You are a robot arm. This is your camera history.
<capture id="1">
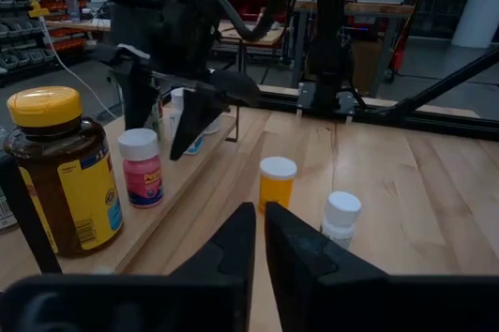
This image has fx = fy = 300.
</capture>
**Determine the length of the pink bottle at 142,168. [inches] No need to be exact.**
Around 3 in.

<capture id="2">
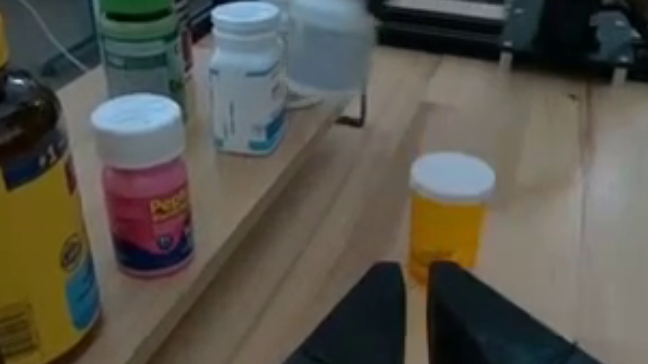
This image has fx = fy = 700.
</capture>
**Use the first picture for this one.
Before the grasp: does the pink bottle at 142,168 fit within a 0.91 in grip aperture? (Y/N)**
N.

